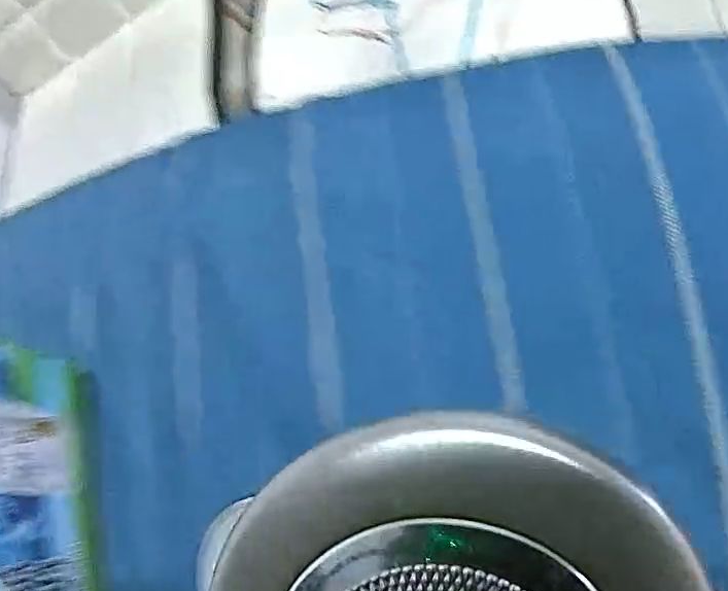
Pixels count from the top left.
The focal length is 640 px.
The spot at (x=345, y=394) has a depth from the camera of 9 in.
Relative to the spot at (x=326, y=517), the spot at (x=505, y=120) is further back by 6 in.
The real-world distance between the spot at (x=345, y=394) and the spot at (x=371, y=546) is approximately 6 in.
